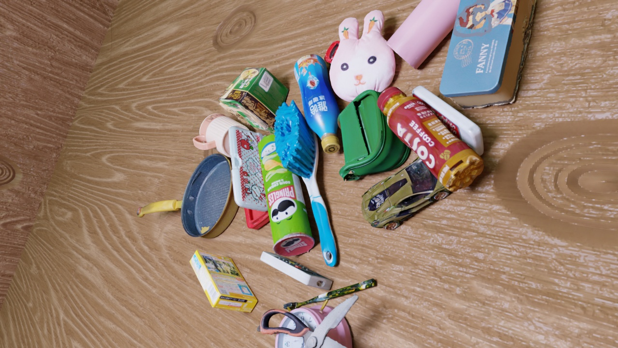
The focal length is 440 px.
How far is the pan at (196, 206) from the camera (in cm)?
105.9
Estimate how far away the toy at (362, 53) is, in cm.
77.2
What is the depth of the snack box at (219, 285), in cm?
84.7
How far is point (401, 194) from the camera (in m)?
0.617
